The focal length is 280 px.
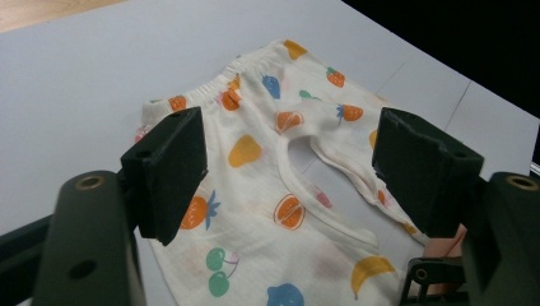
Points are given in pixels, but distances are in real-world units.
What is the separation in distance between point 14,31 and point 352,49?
1.272 ft

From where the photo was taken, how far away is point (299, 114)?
25.2cm

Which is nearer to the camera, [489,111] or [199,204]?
[199,204]

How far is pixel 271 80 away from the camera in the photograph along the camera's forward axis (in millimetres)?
297

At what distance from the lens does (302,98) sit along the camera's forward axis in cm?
30.9

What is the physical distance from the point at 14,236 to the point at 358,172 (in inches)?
9.95

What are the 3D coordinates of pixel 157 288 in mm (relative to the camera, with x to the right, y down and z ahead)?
(-72, 87, 177)

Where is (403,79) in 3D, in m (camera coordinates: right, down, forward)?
(0.184, -0.101, 0.379)

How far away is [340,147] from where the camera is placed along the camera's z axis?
11.24 inches

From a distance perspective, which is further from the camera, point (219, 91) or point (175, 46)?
point (175, 46)

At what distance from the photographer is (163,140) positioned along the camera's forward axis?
0.083m

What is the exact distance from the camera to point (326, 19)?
426mm

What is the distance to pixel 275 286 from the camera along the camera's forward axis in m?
0.195

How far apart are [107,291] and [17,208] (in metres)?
0.197

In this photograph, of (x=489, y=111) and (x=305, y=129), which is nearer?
(x=305, y=129)

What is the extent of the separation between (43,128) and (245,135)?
0.161 meters

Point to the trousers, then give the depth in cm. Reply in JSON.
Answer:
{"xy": [255, 191], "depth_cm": 23.3}

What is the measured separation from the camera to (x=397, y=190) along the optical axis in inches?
3.78
